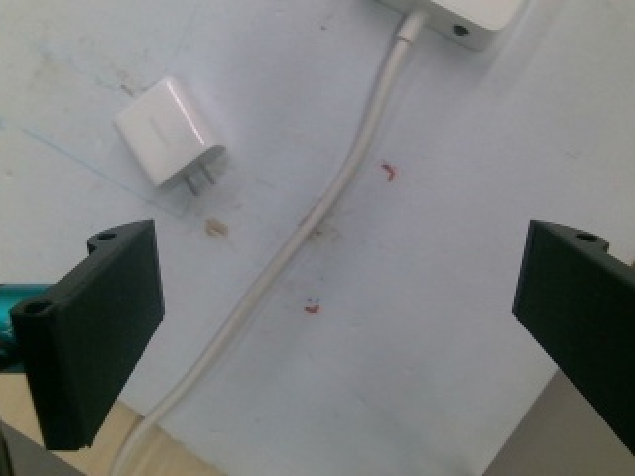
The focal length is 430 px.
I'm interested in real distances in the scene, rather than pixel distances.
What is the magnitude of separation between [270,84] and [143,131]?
0.262ft

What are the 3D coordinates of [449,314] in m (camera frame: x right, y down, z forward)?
(0.079, 0.046, 0.261)

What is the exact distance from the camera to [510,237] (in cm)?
25.4

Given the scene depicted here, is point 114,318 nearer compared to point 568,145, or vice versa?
point 114,318

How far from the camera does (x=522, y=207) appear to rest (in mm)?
252

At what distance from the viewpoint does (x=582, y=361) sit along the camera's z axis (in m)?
0.086

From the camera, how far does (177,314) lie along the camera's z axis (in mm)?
278

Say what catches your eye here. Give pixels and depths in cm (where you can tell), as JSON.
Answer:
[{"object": "cable", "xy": [306, 229]}, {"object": "adapter", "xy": [171, 131], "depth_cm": 23.9}]

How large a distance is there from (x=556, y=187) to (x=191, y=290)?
0.746ft

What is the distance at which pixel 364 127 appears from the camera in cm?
25.5

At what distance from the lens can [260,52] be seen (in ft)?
0.846

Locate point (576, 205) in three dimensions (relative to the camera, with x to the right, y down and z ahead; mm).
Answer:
(146, -19, 249)

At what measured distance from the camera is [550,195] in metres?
0.250

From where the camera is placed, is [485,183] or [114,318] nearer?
[114,318]

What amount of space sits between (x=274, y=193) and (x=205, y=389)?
137 millimetres

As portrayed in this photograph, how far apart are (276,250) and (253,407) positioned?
0.104m

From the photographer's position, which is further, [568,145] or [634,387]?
[568,145]

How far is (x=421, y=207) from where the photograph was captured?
257 millimetres
